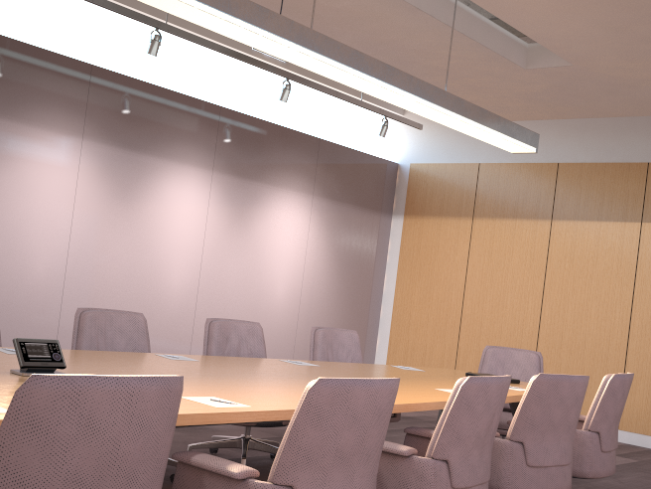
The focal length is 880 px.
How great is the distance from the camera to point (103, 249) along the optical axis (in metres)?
8.50

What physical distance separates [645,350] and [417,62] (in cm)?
432

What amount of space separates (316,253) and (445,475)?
283 inches

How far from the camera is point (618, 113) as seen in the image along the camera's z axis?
25.2 ft

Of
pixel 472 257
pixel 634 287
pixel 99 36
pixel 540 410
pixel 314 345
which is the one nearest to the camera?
pixel 540 410

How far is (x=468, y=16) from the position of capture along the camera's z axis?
6120 mm

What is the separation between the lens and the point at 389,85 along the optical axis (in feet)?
16.5

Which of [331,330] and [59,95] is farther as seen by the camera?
[59,95]

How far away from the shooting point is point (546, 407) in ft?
14.1

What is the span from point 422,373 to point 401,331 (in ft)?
17.8

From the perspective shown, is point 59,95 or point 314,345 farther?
point 59,95

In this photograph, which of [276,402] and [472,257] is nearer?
[276,402]

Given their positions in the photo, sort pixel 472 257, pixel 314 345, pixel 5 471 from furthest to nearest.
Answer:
pixel 472 257, pixel 314 345, pixel 5 471

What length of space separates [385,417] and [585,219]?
24.2 feet

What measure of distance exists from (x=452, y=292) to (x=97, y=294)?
4459mm

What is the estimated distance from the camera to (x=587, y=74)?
661 centimetres

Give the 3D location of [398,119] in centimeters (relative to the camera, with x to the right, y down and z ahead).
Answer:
(80, -135, 962)

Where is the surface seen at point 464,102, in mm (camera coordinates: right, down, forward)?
(887, -898, 5589)

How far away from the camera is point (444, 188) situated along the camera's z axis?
440 inches

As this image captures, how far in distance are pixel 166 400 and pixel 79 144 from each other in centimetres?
635

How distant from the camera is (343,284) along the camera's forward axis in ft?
36.3

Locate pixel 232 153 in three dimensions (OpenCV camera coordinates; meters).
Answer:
(-0.99, -0.97, 9.61)

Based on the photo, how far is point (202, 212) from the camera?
30.7ft
